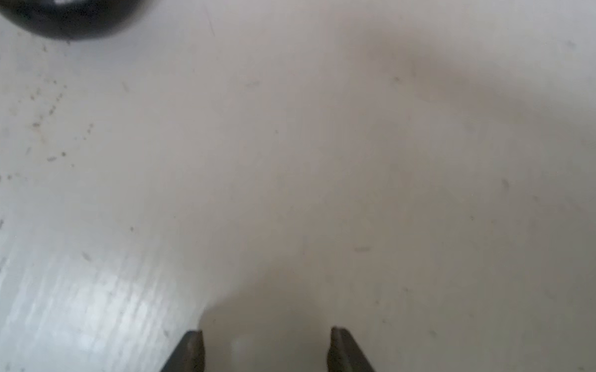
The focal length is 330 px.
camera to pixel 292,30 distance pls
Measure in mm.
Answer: 102 mm
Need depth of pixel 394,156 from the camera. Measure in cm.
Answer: 10.6 cm
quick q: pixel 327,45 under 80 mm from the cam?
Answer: no
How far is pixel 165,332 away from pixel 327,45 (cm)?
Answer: 9.5 cm
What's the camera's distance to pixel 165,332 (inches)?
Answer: 3.9 in
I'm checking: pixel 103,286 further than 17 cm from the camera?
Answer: no
